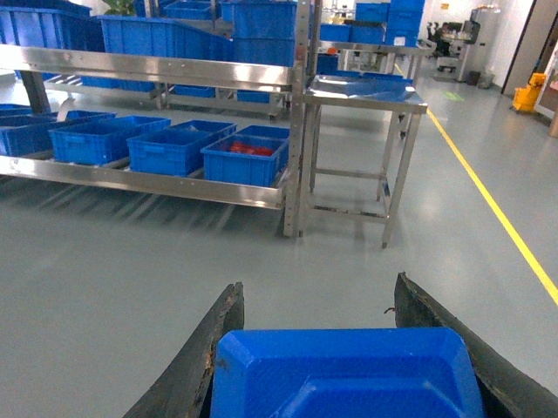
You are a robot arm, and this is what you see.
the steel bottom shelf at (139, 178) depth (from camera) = 176.1 cm
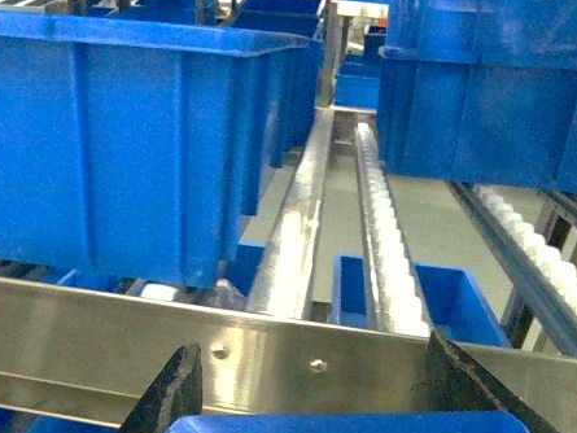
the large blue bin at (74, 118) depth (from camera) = 31.9 cm
